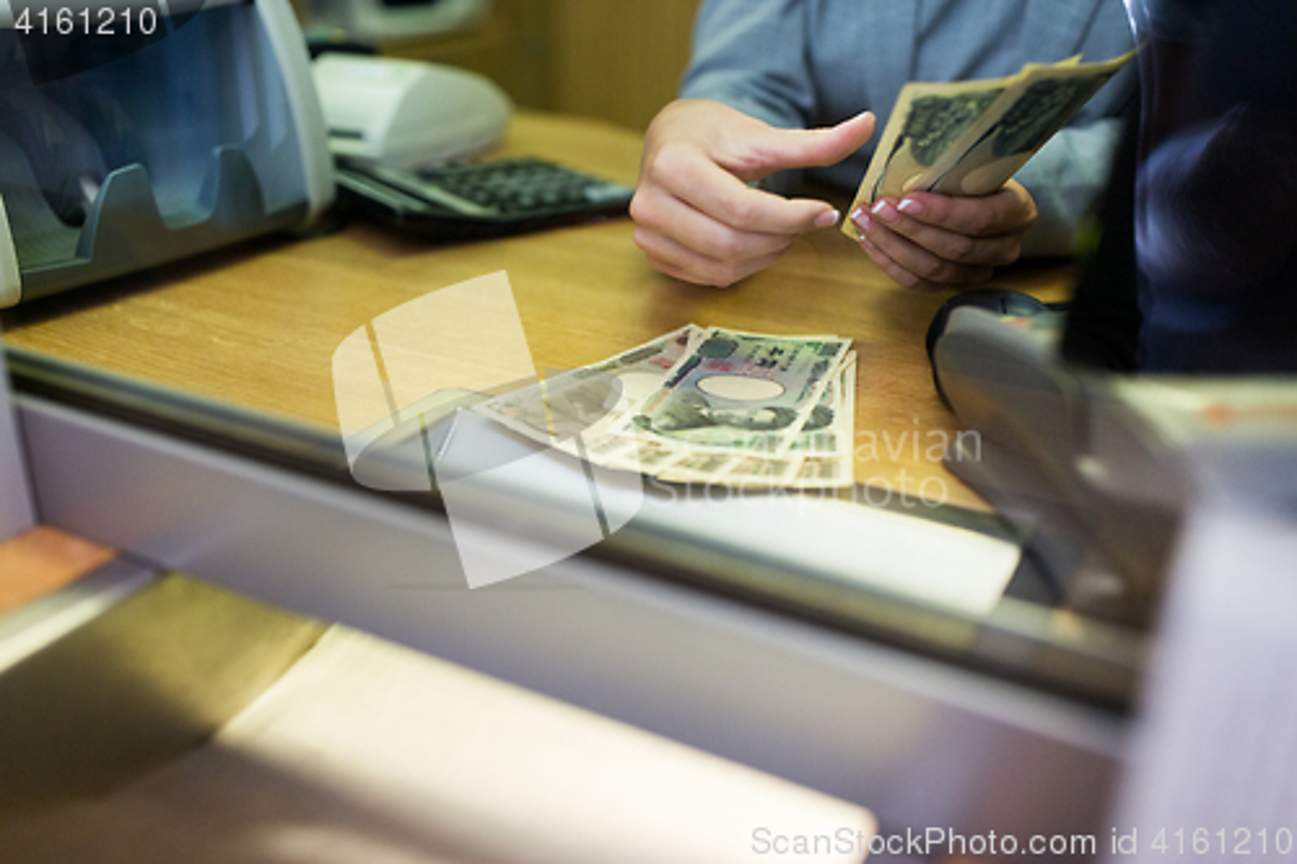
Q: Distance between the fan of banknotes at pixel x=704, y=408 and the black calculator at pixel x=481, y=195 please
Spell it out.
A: three hundred eighty-seven millimetres
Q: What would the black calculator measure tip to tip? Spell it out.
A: two hundred six millimetres
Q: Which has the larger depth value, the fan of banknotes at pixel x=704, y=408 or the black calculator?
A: the black calculator
